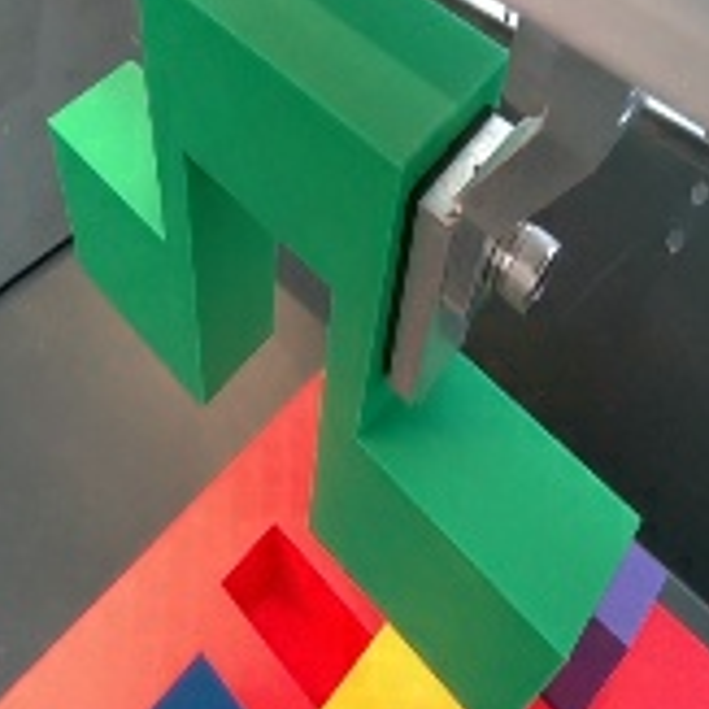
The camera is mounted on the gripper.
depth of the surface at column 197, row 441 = 390 millimetres.
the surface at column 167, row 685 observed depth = 265 millimetres.
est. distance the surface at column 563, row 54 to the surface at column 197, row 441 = 328 millimetres.
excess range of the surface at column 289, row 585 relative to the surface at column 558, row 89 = 235 millimetres.
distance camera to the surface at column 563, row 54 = 92 millimetres.
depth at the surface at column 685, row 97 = 72 millimetres.
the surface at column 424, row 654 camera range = 164 millimetres.
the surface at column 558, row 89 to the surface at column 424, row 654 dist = 107 millimetres.
